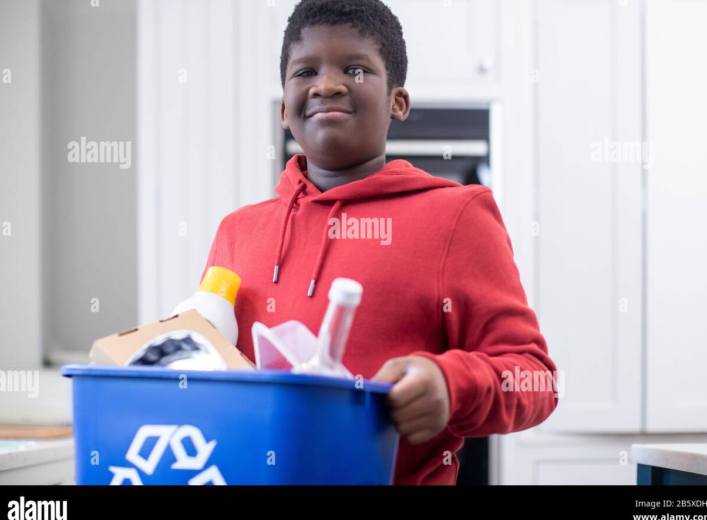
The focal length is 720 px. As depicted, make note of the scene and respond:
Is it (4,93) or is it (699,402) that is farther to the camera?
(4,93)

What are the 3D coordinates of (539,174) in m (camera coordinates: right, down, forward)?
(0.54, -0.25, 2.09)

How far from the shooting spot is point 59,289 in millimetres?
2561

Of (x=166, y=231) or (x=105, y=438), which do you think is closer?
(x=105, y=438)

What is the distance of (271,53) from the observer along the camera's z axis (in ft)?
6.82

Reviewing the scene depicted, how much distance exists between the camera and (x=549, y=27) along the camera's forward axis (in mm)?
2088

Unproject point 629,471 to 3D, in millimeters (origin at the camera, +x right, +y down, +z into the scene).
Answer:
(780, 598, 2029)

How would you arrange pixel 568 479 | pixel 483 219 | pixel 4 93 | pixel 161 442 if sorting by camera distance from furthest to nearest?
pixel 4 93 > pixel 568 479 > pixel 483 219 > pixel 161 442

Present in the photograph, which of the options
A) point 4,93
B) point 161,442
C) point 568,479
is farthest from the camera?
point 4,93

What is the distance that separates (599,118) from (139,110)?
4.39ft

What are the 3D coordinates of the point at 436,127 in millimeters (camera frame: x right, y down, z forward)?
(240, -384, 2084)

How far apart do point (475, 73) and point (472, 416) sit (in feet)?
5.19

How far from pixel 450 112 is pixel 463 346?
141 centimetres

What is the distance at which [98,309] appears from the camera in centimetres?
257

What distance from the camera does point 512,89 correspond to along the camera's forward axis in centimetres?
208

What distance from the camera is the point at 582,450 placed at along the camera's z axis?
2.04 m

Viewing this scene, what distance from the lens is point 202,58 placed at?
208cm

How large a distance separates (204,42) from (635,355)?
5.04 ft

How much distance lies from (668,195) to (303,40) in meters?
1.56

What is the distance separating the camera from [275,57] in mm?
2080

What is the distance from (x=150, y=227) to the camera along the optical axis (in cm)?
209

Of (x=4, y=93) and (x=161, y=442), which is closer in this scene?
(x=161, y=442)

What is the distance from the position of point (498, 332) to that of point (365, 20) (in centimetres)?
42
